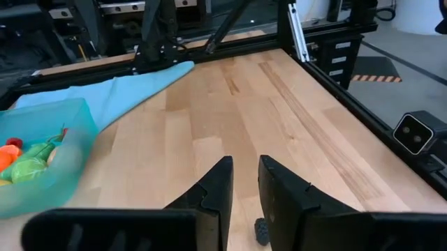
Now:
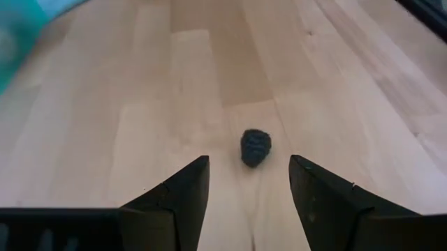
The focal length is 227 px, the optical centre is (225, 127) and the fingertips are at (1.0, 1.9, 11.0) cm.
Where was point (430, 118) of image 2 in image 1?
[377, 199]
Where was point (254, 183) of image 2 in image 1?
out of view
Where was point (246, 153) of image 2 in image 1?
[259, 235]
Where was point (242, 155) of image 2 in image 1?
[256, 237]
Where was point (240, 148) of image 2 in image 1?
[254, 232]
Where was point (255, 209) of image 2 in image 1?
out of view
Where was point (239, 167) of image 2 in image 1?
[255, 245]
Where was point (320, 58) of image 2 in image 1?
[301, 158]
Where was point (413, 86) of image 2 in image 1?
[366, 178]
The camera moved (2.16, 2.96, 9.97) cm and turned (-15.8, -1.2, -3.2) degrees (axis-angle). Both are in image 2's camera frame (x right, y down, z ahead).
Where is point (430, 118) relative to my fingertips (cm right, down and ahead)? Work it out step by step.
In image 1: (377, 199)
Lens distortion: small
With the camera's turn undone = (377, 199) rotated by (15.8, 1.2, 3.2) degrees = (373, 143)
Parallax in x = 373 - 430 = -57 px
Pixels from centre = 373 - 225 = 148 px
Depth = (focal length · move right - pixels from centre · move ahead) / parallax = (227 · 2.16 - 148 · 9.97) / (-57) = (490.32 - 1475.56) / (-57) = -985.24 / (-57) = 17.3 cm
Right of the camera ≈ 15.8 cm
Down from the camera ≈ -0.7 cm
Offset = (right, down, depth) - fingertips = (15.8, -0.7, 17.3) - (1.0, 1.9, 11.0) = (14.8, -2.6, 6.3) cm
Would closing now pinch that exact spot? no
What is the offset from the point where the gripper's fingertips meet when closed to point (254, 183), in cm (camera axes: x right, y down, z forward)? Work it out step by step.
In image 1: out of view, so can't triangulate
Depth by eye ≈ 15.8 cm
Right of the camera = (x - centre x) · depth / focal length = (254 - 225) · 15.8 / 227 = 2.0 cm
Down from the camera = (y - centre y) · depth / focal length = (183 - 127) · 15.8 / 227 = 3.9 cm
Offset = (right, down, depth) - fingertips = (2.0, 3.9, 15.8) - (1.0, 1.9, 11.0) = (1.0, 2.0, 4.8) cm
Would closing now pinch that exact spot? no
